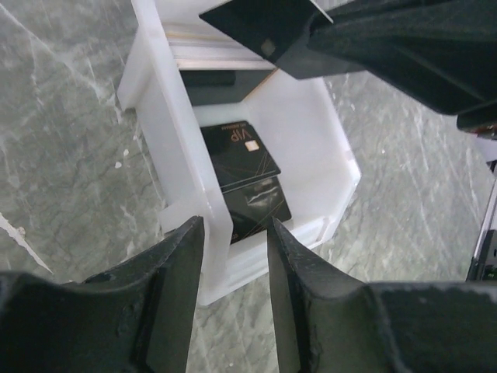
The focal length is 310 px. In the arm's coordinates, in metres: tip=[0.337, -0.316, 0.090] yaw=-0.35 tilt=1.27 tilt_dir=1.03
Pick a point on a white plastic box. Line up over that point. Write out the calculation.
White plastic box: at (290, 112)
Going straight down, the gripper lands at: (190, 248)
Gap right in the image ≈ 0.056 m
Gap up in the image ≈ 0.103 m
Image right, in the arm's axes = (cos(yaw), sin(yaw)) = (cos(-0.35), sin(-0.35)) = (0.939, -0.343)
Image up, in the arm's axes = (-sin(yaw), cos(yaw)) = (0.343, 0.939)
Move = gap right × image right + gap up × image up = 0.056 × (0.939, -0.343) + 0.103 × (0.343, 0.939) = (0.088, 0.078) m
Goal = tip + move = (0.337, -0.316) + (0.088, 0.078) = (0.425, -0.238) m
Distance to move = √(0.088² + 0.078²) = 0.118 m
Lined up to begin with (within 0.02 m)? 0.118 ≥ 0.02, so no
